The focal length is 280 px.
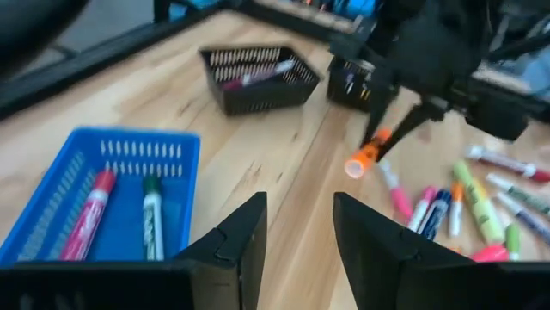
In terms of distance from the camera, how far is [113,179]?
0.271m

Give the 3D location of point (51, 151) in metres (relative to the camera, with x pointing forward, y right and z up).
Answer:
(0.297, -0.243, 0.007)

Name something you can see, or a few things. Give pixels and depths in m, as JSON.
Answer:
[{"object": "blue basket", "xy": [127, 215], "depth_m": 0.260}]

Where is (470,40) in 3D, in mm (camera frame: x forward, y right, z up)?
(230, 162, 98)

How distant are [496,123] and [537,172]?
25.6 cm

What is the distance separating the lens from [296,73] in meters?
0.443

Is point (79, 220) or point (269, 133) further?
point (269, 133)

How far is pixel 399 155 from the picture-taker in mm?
393

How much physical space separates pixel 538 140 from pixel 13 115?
789 mm

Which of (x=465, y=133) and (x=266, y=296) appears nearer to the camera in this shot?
(x=266, y=296)

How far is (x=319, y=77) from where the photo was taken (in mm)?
402

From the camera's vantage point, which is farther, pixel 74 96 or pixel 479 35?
pixel 74 96

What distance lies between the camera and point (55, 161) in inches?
8.77

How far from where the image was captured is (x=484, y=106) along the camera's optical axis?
236 millimetres

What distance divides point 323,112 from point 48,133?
356 millimetres

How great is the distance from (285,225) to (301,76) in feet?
0.809

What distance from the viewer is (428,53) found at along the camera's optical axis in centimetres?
23.8

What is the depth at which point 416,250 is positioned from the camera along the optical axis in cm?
6.3
